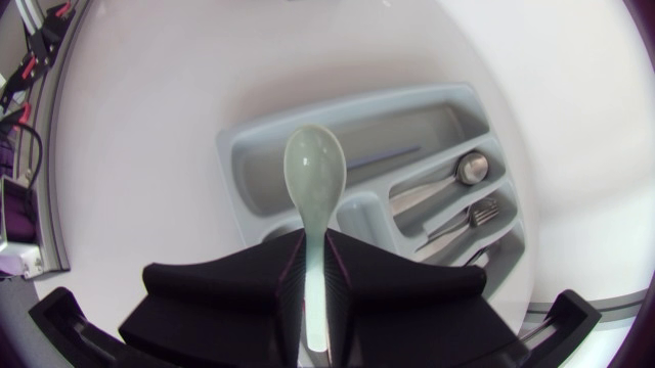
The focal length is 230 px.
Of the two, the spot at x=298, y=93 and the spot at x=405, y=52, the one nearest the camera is the spot at x=298, y=93.
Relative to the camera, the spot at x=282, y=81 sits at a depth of 10.1 inches.
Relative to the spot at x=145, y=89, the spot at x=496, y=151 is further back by 2.4 inches.
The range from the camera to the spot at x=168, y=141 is 7.9 inches.
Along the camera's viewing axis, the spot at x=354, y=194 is 7.6 inches out.
